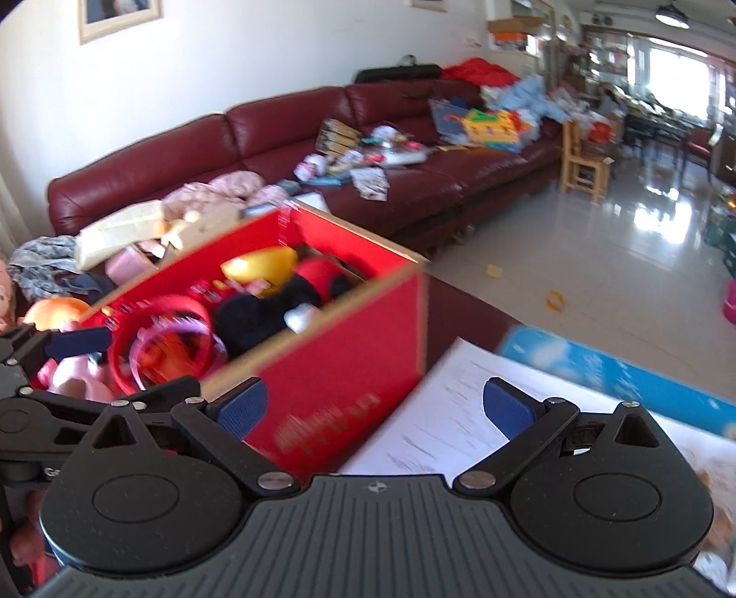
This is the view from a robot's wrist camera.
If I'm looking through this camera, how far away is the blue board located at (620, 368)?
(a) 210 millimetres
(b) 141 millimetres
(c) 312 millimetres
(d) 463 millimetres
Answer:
d
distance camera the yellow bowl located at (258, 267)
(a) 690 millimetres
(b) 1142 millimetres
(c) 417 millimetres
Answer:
c
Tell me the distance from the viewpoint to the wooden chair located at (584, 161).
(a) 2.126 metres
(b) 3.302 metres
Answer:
a
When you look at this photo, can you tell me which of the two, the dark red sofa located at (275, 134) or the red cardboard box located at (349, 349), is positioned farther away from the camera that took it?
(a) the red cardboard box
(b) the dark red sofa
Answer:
b
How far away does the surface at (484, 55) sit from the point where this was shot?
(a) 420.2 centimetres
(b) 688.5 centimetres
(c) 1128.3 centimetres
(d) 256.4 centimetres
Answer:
d
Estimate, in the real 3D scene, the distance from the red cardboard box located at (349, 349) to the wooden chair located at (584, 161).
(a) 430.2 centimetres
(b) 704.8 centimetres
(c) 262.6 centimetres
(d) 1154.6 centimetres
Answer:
c
